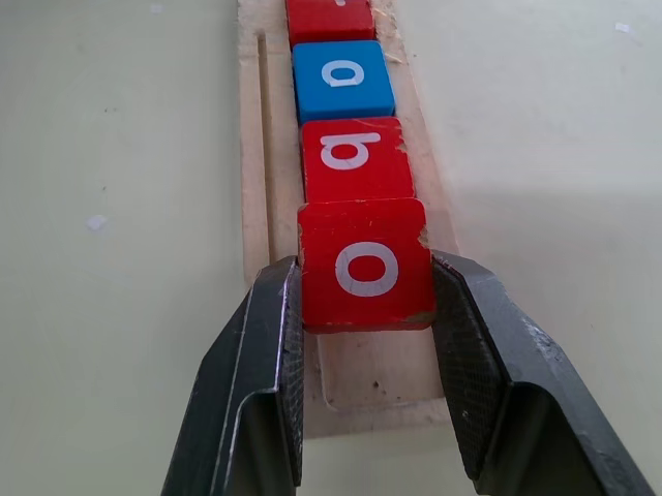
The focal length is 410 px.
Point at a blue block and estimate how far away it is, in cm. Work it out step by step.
Pixel: (341, 76)
Endpoints: (295, 84), (388, 75)
Apparent size = √((388 - 295)² + (84 - 75)²) = 93 px
Real size ≈ 3.0 cm
Distance from the camera = focal length × real size / apparent size = 410 × 3.0 / 93 = 13.2 cm
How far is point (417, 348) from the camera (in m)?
0.101
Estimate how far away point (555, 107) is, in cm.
14.2
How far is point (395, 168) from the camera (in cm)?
11.2
